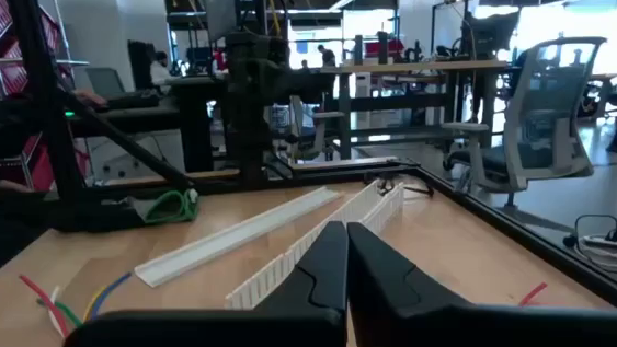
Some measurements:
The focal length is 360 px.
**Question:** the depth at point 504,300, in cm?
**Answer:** 39.7 centimeters.

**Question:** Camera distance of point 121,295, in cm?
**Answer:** 42.4 centimeters.

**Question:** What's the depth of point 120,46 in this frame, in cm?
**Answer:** 338.0 centimeters.

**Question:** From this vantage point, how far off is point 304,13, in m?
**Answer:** 4.397 meters.

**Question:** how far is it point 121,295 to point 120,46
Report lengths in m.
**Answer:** 3.625 meters.

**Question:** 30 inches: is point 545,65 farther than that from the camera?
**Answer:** Yes.

